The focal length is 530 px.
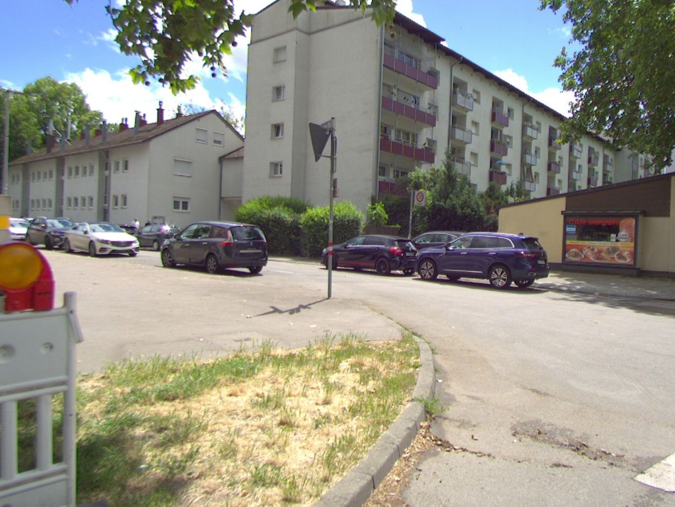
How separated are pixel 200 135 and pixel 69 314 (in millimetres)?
37982

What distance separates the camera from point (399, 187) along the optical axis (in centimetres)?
3476

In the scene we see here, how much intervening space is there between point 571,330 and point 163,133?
127 feet

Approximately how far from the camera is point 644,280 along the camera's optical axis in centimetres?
1872

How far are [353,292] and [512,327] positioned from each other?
17.1ft

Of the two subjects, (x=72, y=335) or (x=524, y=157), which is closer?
(x=72, y=335)

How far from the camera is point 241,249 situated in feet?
54.2

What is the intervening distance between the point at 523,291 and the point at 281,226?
651 inches

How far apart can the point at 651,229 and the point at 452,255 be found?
10487 millimetres

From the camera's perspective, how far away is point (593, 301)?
42.5 ft

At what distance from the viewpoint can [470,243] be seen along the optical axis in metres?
18.5

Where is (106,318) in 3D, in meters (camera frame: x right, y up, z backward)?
(-3.37, -0.91, -8.10)

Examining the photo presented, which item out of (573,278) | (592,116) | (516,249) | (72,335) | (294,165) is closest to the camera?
(72,335)

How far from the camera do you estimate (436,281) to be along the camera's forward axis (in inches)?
667

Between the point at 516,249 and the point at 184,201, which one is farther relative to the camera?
the point at 184,201

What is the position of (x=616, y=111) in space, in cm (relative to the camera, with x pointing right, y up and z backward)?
(1224, 600, -2244)

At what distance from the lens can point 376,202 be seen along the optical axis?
3433 centimetres

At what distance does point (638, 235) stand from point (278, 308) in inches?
713

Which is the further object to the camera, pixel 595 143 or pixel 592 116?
pixel 595 143

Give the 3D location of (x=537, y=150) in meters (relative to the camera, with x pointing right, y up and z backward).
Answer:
(22.66, 11.16, -58.57)

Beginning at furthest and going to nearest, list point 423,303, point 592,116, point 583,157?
point 583,157 → point 592,116 → point 423,303

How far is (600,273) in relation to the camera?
70.4ft

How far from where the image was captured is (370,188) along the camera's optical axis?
115 ft
